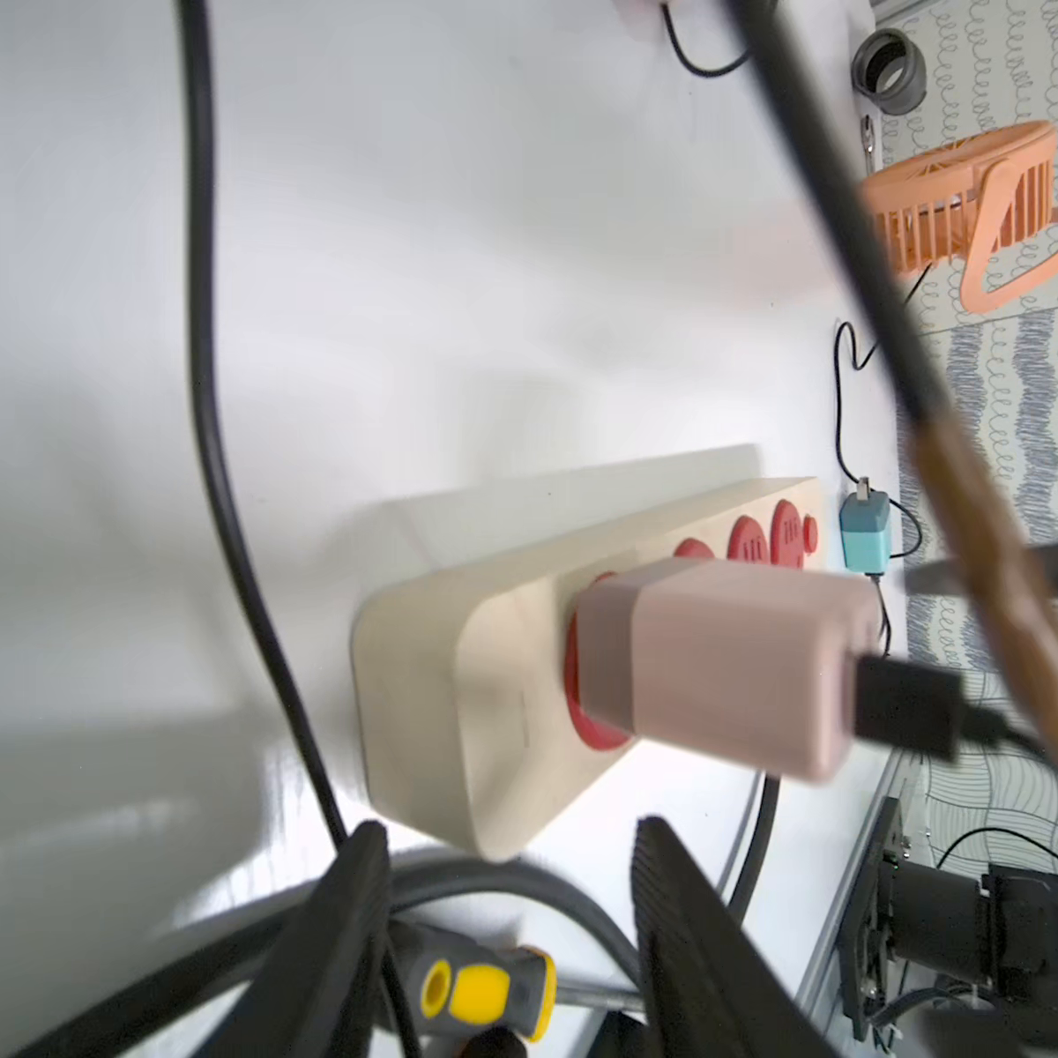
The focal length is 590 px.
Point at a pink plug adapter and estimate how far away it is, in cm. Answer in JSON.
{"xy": [719, 651], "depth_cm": 9.4}
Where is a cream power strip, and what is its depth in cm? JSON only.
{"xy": [484, 751], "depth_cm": 9.8}
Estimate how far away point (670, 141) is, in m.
0.220
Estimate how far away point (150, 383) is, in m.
0.085
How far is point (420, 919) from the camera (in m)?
0.123
